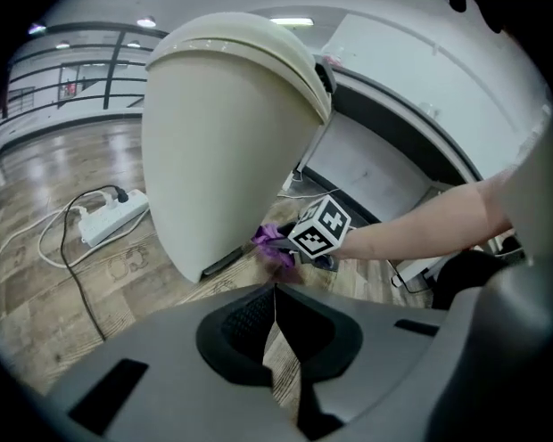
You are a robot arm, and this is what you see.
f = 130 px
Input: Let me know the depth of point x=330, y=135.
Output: 114.7cm
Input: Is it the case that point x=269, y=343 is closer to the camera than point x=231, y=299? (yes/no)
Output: No
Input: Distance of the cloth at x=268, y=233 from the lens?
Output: 33.9cm
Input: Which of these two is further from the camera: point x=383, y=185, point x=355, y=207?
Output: Point x=355, y=207
